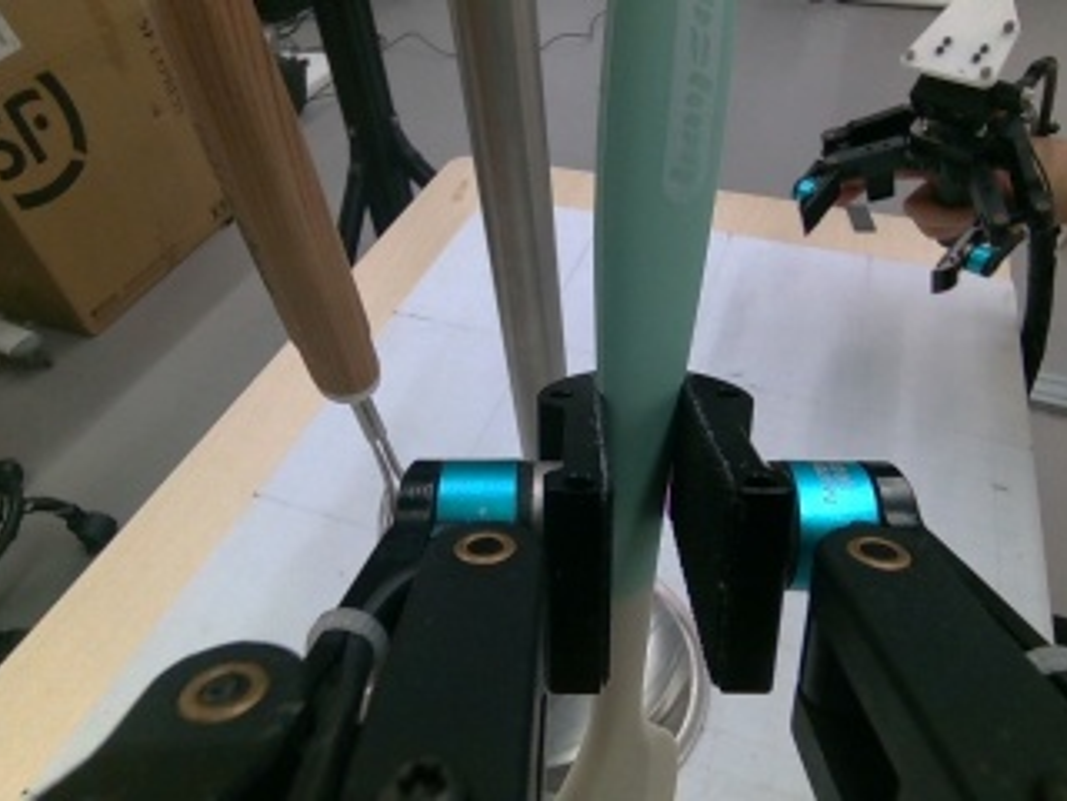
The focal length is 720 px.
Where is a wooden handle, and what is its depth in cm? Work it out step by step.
Pixel: (288, 215)
Edge pixels: (234, 208), (315, 176)
Apparent span = sqrt((315 - 234)^2 + (208 - 176)^2) = 87 px
Real span: about 1.7 cm
Distance from the camera = focal length * real span / apparent span = 720 * 1.7 / 87 = 14.1 cm
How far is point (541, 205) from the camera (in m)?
0.185
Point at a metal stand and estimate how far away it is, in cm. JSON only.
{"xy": [388, 171], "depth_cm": 151.1}
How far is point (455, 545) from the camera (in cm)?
6.9
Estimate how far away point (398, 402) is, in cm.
55.3
